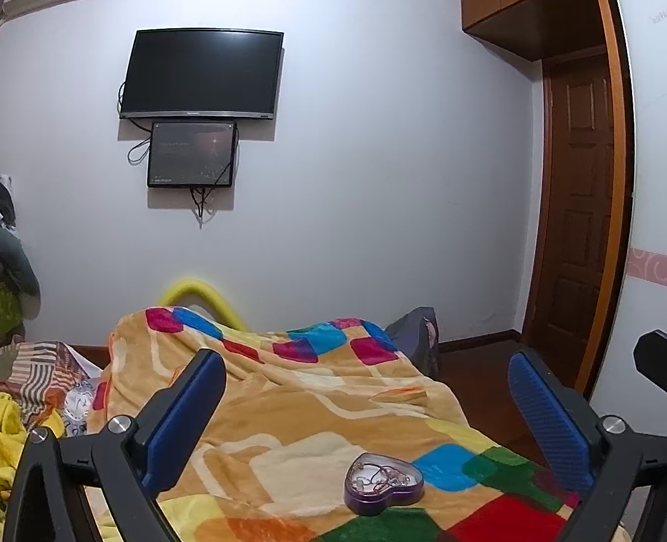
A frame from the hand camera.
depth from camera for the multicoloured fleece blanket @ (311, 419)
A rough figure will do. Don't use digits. Fifty-one centimetres.
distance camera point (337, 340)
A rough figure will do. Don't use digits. Ninety-four centimetres.
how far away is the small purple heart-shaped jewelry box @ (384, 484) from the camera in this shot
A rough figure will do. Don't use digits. Thirty-six centimetres.
